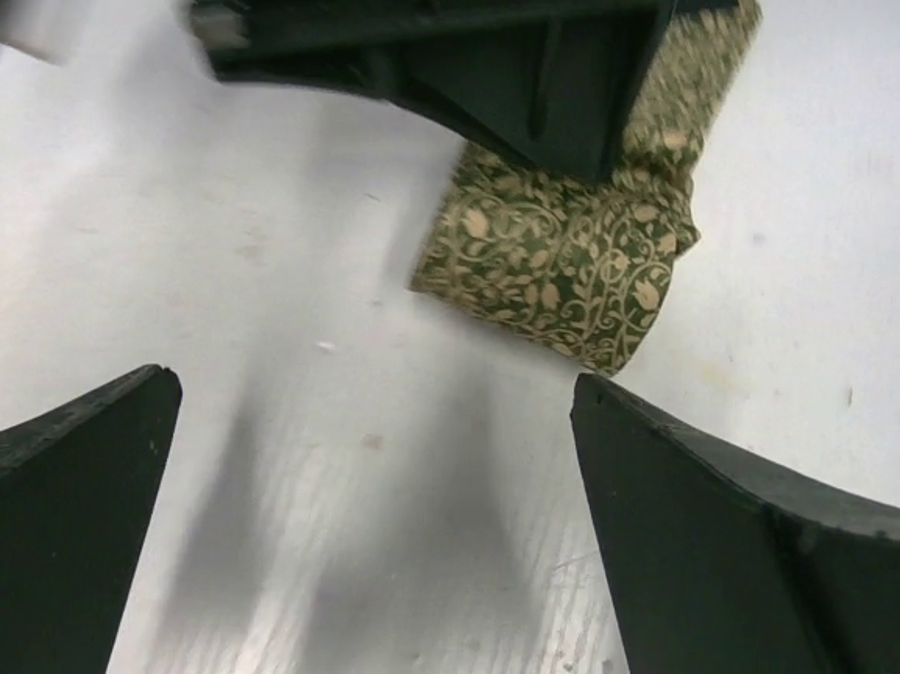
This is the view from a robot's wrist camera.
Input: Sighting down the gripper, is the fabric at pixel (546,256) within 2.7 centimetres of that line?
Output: Nope
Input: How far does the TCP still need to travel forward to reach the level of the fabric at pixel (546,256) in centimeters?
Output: 3.9 centimetres
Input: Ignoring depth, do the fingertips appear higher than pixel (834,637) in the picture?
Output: Yep
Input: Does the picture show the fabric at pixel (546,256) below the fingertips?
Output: Nope
